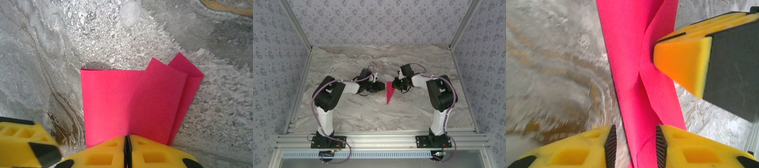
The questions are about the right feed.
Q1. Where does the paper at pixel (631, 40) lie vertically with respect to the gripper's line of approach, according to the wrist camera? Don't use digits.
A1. up: three centimetres

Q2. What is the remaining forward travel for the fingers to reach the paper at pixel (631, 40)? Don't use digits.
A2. four centimetres

